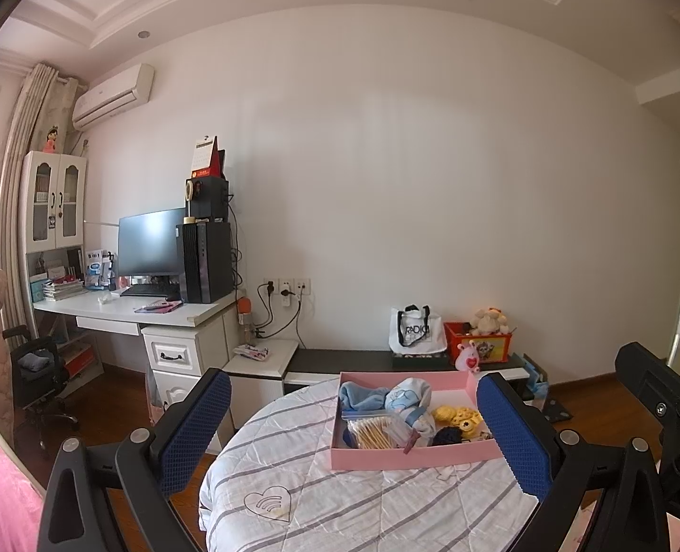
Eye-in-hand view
1. How long would a straight line from the point at (177, 77) to the point at (403, 453) be? Answer in centimetres. Roughly is fine.
236 cm
2. which is nearer, the point at (383, 146) or the point at (345, 544)
the point at (345, 544)
3. How far from the point at (165, 246) is the point at (383, 146)? Answer in centimetres. Roughly is fine.
133 cm
4. Given the point at (206, 495) and the point at (245, 239), return the one farther from the camera.
the point at (245, 239)
